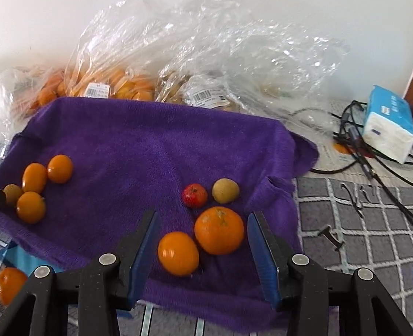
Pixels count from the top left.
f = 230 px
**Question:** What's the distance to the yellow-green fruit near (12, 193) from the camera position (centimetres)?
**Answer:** 19 cm

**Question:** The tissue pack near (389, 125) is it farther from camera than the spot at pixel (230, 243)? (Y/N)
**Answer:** Y

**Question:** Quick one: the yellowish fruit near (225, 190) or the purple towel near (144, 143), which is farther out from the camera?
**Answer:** The purple towel

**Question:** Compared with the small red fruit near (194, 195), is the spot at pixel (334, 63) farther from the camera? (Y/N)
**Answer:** Y

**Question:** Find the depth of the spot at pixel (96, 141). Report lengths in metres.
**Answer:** 0.27 m

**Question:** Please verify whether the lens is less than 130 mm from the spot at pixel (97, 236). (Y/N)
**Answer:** N

